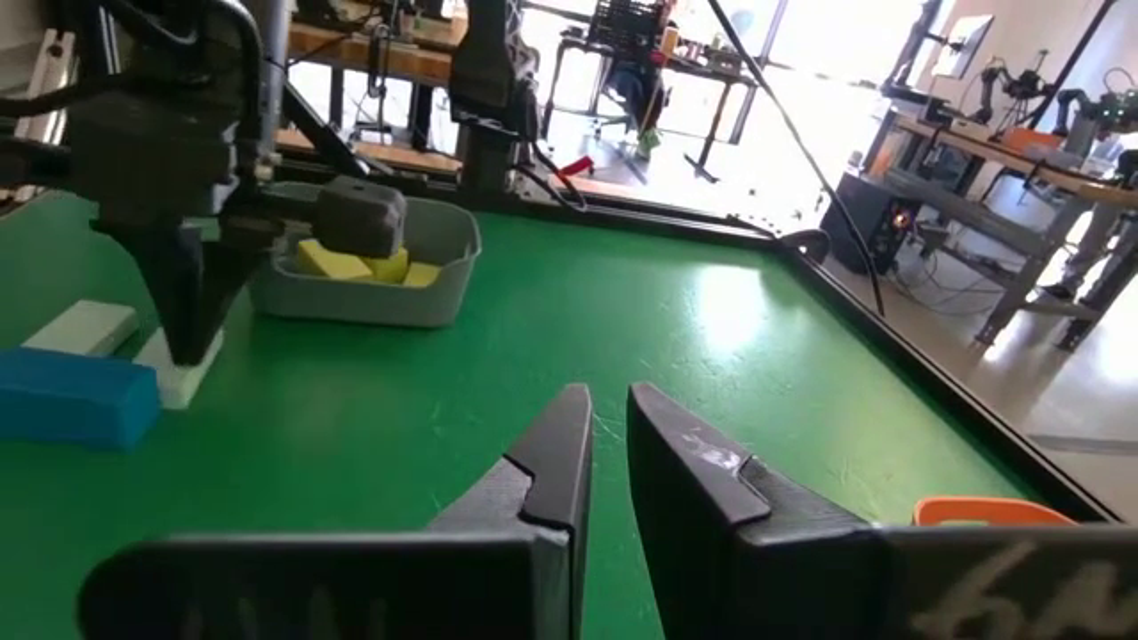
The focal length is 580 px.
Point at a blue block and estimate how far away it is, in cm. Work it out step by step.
Pixel: (77, 399)
Edge pixels: (73, 442), (82, 355)
Size in pixels = √((82 − 73)² + (442 − 355)²) = 87 px
True size ≈ 3.9 cm
Distance from the camera = focal length × true size / size in pixels = 580 × 3.9 / 87 = 26.0 cm
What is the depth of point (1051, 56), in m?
3.35
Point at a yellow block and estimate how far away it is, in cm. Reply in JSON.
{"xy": [345, 272], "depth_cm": 38.2}
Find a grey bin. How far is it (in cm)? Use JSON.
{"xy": [294, 294], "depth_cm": 36.3}
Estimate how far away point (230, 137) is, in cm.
23.0
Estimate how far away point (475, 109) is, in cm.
57.3
